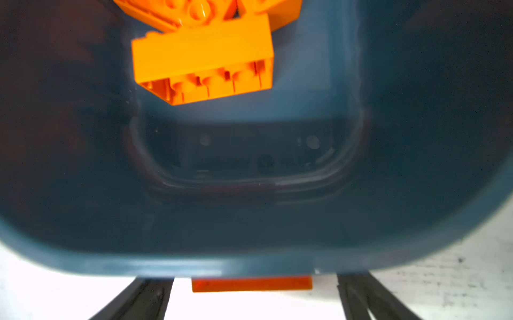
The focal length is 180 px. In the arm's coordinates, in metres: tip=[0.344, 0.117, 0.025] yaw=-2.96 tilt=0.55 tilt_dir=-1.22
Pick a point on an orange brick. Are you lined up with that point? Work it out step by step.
Orange brick: at (212, 61)
Going straight down, the gripper lands at: (256, 249)
Offset right in the image: about -0.016 m
Offset up in the image: about 0.088 m
Image right, in the arm's axes = (cos(yaw), sin(yaw)) = (cos(-2.96), sin(-2.96)) = (-0.984, -0.181)
Image up, in the arm's axes = (-sin(yaw), cos(yaw)) = (0.181, -0.984)
Move = offset right * image right + offset up * image up = -0.016 * (-0.984, -0.181) + 0.088 * (0.181, -0.984) = (0.032, -0.084) m
Target = tip + move = (0.344, 0.117) + (0.032, -0.084) = (0.376, 0.033) m
Length of the move = sqrt(0.032^2 + (-0.084)^2) = 0.090 m
Lined up (within 0.02 m)? 0.090 >= 0.02, so no
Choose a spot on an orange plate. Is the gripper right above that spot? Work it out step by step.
Orange plate: at (298, 282)
Going straight down, the gripper lands at: (256, 249)
Offset right in the image: about 0.022 m
Offset up in the image: about -0.011 m
Image right, in the arm's axes = (cos(yaw), sin(yaw)) = (cos(-2.96), sin(-2.96)) = (-0.984, -0.181)
Image up, in the arm's axes = (-sin(yaw), cos(yaw)) = (0.181, -0.984)
Move = offset right * image right + offset up * image up = 0.022 * (-0.984, -0.181) + (-0.011) * (0.181, -0.984) = (-0.024, 0.007) m
Target = tip + move = (0.344, 0.117) + (-0.024, 0.007) = (0.320, 0.124) m
Length of the move = sqrt((-0.024)^2 + 0.007^2) = 0.025 m
Lined up (within 0.02 m)? 0.025 >= 0.02, so no
